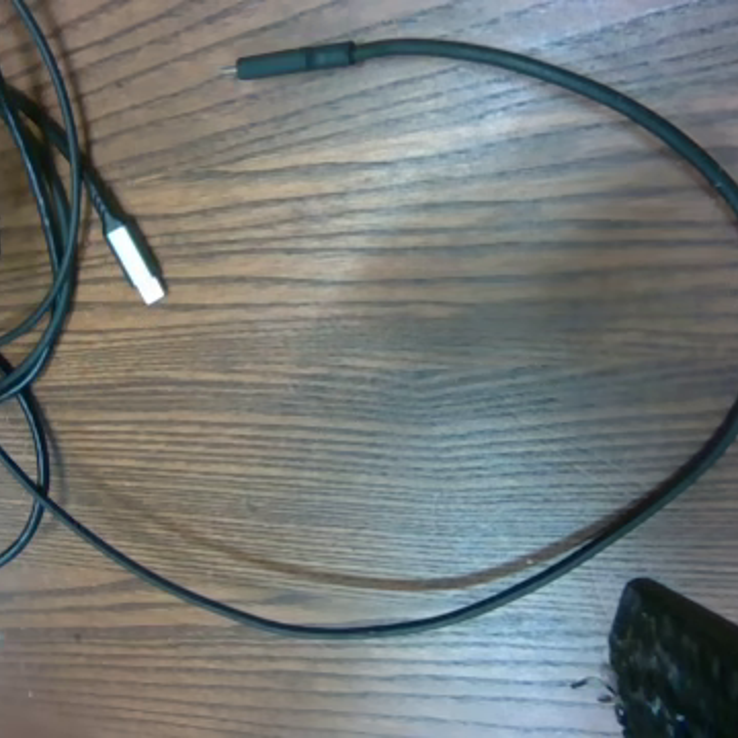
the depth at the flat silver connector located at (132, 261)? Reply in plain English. Around 23.6 cm.
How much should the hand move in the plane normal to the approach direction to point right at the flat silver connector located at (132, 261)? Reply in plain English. Just 5.8 cm to the left and 0.7 cm up.
